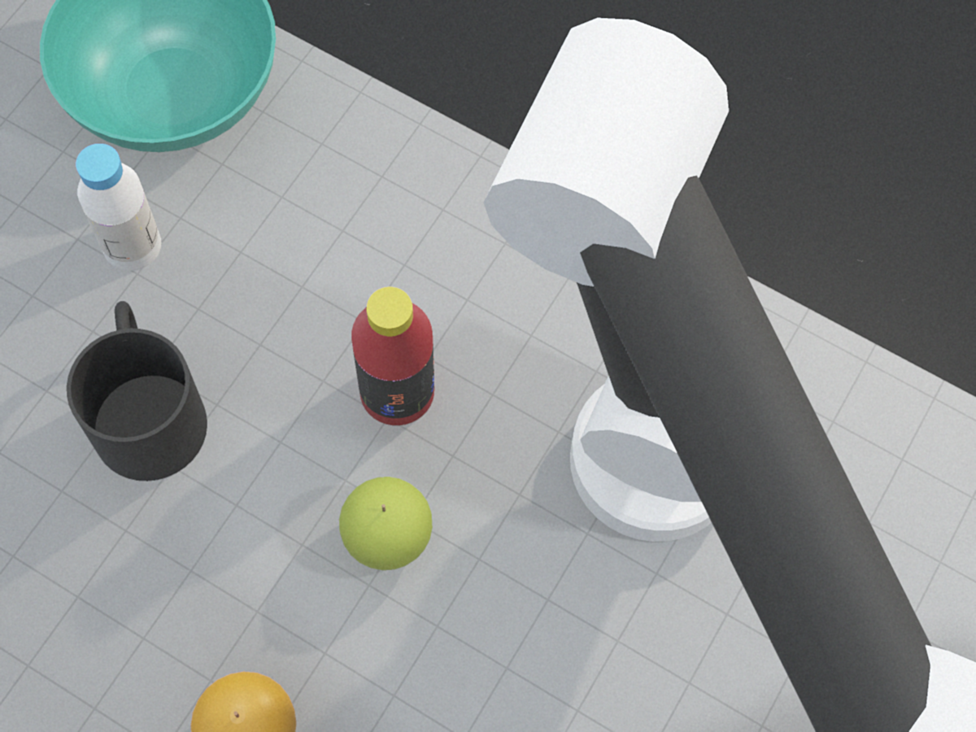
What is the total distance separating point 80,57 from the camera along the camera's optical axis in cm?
123.3

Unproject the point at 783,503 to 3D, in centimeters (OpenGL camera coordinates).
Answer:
(14.4, -6.7, -75.7)

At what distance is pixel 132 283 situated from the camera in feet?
3.891

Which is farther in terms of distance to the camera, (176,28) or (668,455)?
(176,28)

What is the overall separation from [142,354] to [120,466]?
0.268ft

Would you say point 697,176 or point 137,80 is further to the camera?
point 137,80

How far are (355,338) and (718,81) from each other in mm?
362

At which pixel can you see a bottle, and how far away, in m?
(394, 358), 1.043 m

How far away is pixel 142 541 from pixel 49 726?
14.0 centimetres

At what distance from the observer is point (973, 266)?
212.6cm

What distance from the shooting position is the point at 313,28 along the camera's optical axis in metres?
2.255

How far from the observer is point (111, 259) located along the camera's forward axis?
117.9 cm

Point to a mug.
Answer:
(137, 401)

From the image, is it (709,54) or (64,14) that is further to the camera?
(709,54)

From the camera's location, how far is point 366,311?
1052mm

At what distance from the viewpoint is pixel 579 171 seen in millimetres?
738

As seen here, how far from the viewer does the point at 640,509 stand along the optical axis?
3.566 feet

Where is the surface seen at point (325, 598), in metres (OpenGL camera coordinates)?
(-0.114, -0.163, -1.094)

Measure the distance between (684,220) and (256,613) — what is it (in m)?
0.483
